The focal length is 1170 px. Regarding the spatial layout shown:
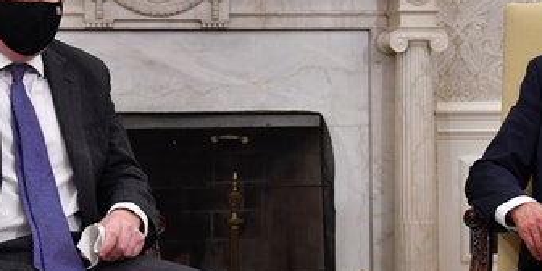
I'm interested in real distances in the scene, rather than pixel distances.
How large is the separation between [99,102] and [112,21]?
1.73 metres

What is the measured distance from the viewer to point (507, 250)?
293 cm

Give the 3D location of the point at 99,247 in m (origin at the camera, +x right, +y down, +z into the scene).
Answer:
(-0.36, 0.24, 2.46)

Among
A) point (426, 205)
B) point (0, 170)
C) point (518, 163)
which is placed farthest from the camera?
point (426, 205)

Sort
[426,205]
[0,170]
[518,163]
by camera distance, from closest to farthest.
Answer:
[0,170] < [518,163] < [426,205]

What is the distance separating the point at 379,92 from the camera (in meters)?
4.63

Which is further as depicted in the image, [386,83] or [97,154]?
[386,83]

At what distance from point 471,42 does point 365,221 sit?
0.86 meters

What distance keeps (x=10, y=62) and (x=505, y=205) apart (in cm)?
117

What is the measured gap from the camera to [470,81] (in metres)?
4.77

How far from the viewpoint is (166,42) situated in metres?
4.49

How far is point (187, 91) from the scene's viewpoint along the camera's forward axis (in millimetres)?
4523

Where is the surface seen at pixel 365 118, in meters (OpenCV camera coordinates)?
(0.38, -0.07, 4.64)

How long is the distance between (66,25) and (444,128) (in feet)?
5.12

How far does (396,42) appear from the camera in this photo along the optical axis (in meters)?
4.44

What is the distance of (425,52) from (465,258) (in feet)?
2.89

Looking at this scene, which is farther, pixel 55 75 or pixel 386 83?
pixel 386 83

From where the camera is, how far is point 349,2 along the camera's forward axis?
458cm

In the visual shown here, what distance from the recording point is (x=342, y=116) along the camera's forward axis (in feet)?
15.2

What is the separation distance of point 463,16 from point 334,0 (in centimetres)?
57

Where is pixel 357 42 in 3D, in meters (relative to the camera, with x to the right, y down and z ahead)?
(0.34, -0.37, 4.62)

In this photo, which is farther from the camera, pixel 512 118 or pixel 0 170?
pixel 512 118

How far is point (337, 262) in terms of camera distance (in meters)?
4.65
